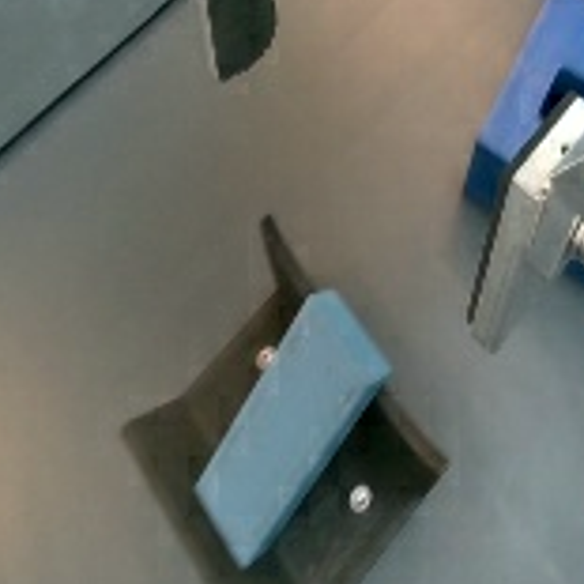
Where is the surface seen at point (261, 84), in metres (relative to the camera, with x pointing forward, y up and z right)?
(0.390, 0.103, -0.020)

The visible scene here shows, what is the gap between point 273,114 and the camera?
38.3cm

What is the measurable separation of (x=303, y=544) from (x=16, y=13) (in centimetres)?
30.1

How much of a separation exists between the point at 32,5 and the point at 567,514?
15.39 inches

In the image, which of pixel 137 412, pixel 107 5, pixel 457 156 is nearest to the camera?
pixel 137 412

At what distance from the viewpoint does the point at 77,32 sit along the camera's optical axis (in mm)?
393

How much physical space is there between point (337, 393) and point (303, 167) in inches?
5.97

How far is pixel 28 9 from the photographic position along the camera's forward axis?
1.245 ft

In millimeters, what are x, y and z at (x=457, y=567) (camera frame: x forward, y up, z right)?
(301, -107, 86)

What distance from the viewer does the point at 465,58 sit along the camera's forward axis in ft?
1.246

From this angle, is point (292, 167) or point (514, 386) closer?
point (514, 386)

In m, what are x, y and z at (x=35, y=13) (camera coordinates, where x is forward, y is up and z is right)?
(0.382, 0.134, -0.163)

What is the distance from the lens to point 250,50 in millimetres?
165

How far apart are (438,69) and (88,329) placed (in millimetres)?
253

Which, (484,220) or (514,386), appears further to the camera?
(484,220)

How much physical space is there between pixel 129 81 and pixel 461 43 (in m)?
0.224

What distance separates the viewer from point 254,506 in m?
0.279

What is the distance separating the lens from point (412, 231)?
1.155ft

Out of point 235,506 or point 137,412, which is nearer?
point 235,506

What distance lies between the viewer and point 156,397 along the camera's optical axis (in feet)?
1.121

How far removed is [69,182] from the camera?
15.15 inches

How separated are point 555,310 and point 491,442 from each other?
7.0 cm

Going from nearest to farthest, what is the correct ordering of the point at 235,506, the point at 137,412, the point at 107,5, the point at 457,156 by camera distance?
the point at 235,506 → the point at 137,412 → the point at 457,156 → the point at 107,5
